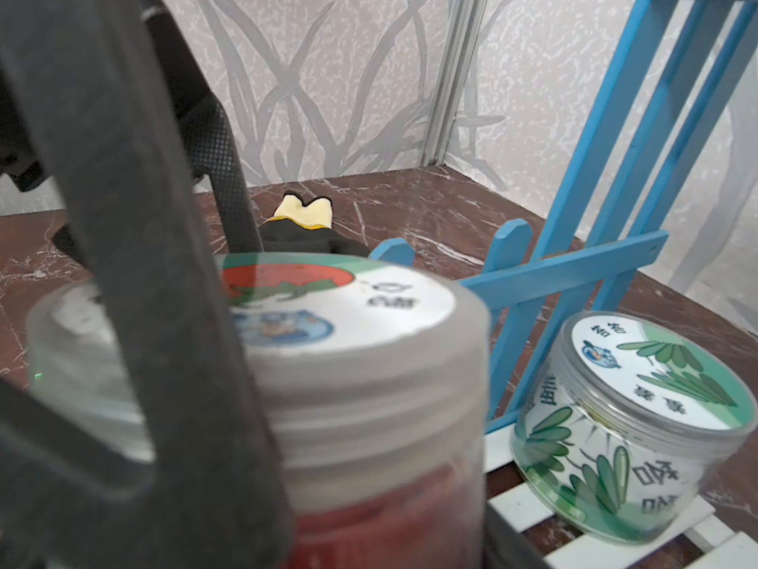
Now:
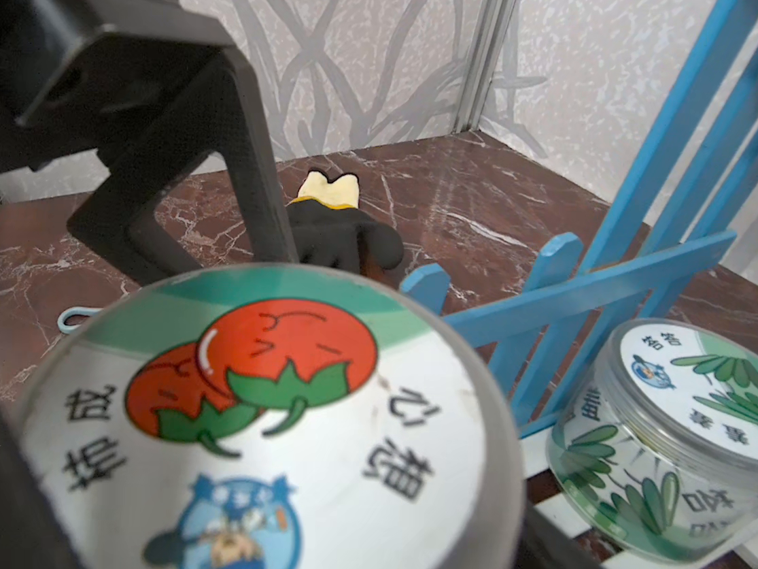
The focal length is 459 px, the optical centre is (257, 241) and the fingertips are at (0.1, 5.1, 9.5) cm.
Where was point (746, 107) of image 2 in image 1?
[665, 112]
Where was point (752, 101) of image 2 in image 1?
[669, 107]
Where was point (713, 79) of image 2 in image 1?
[633, 84]
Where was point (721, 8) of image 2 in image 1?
[635, 18]
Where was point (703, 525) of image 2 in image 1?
[653, 499]
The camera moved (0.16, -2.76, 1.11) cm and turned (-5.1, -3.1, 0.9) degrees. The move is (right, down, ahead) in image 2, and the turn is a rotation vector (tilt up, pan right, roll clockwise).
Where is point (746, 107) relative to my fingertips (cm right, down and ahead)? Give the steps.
In image 1: (665, 112)
Lens distortion: small
Without the rotation = (665, 112) rotated by (5.1, 3.1, -0.9) degrees = (723, 51)
Disparity in y = 51 - 107 = -56 px
Pixels from centre = 51 - 241 = -190 px
Depth = (focal length · move down - pixels from centre · move ahead) / disparity = (459 · (-2.76) - (-190) · 1.11) / (-56) = (-1266.84 - (-210.9)) / (-56) = -1055.94 / (-56) = 18.9 cm
Right of the camera ≈ 20.2 cm
Down from the camera ≈ -5.2 cm
From the fingertips = (right, down, depth) - fingertips = (20.2, -5.2, 18.9) - (0.1, 5.1, 9.5) = (20.1, -10.3, 9.4) cm
Between the fingers? no
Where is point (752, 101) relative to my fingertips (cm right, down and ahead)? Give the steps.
In image 1: (669, 107)
Lens distortion: small
Without the rotation = (669, 107) rotated by (5.1, 3.1, -0.9) degrees = (728, 45)
Disparity in y = 45 - 101 = -56 px
Pixels from centre = 45 - 241 = -196 px
Depth = (focal length · move down - pixels from centre · move ahead) / disparity = (459 · (-2.76) - (-196) · 1.11) / (-56) = (-1266.84 - (-217.56)) / (-56) = -1049.28 / (-56) = 18.7 cm
Right of the camera ≈ 20.2 cm
Down from the camera ≈ -5.4 cm
From the fingertips = (right, down, depth) - fingertips = (20.2, -5.4, 18.7) - (0.1, 5.1, 9.5) = (20.1, -10.5, 9.2) cm
Between the fingers? no
